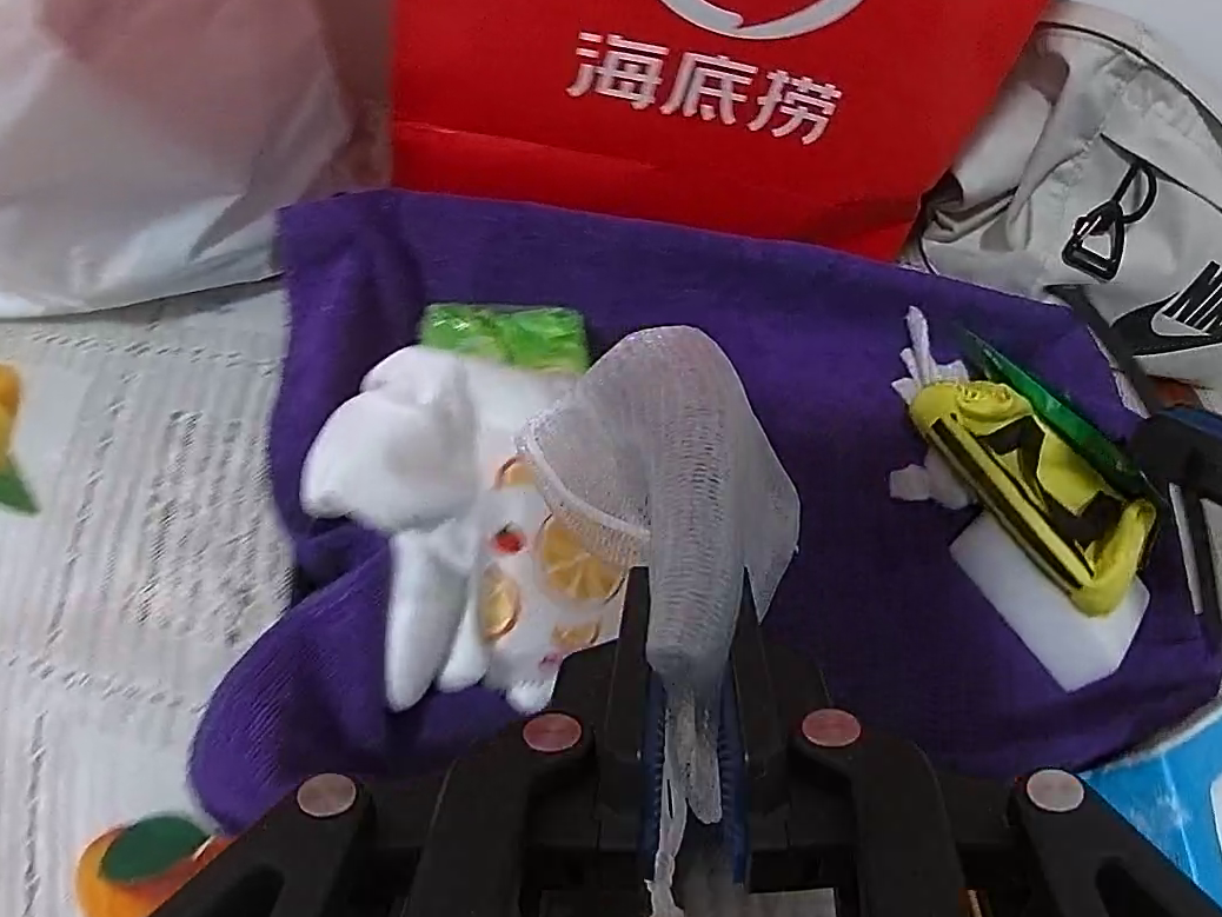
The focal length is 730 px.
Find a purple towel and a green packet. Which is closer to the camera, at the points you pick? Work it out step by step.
Purple towel: pixel (814, 319), depth ≈ 30.0 cm
Green packet: pixel (507, 333), depth ≈ 23.0 cm
Compare the depths: 23.0 < 30.0
Closer to the camera: green packet
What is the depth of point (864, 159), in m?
0.268
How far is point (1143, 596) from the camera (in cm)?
24.2
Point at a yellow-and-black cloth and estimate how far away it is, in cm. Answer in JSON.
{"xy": [1037, 496], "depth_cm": 22.7}
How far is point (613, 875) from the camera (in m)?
0.066
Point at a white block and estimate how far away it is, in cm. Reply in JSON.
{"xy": [1061, 613], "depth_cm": 23.2}
